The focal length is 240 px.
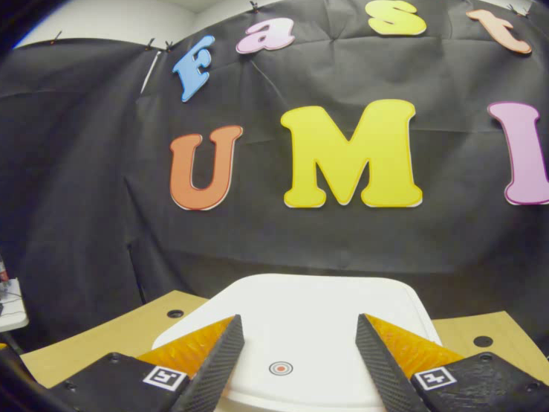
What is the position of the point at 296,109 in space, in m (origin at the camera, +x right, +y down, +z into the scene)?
(0.052, -0.287, 0.576)

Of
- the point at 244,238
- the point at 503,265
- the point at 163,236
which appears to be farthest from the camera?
the point at 163,236

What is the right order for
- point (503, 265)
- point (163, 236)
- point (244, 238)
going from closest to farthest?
point (503, 265), point (244, 238), point (163, 236)

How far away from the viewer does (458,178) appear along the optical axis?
41.2 cm

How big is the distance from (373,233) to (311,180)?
0.208 m

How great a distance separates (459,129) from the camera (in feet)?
1.310

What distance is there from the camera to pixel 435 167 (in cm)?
43.8

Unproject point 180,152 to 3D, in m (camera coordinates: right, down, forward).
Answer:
(-0.330, -0.214, 0.769)

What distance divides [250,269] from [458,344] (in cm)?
61.5

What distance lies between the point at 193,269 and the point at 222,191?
0.342m

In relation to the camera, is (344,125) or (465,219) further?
(344,125)

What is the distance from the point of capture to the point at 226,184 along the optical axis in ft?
2.266

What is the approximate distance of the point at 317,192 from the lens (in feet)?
1.875

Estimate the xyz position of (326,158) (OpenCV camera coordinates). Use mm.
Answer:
(123, -130, 553)

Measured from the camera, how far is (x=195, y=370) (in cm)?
7.8

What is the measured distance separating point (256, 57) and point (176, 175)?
0.523 metres

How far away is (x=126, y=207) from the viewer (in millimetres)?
928

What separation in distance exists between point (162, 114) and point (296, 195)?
0.687 m

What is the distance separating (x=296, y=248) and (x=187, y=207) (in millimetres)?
405

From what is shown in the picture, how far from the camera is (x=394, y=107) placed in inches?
18.46

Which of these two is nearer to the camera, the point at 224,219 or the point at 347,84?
the point at 347,84

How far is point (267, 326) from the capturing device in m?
0.171

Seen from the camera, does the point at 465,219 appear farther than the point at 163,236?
No
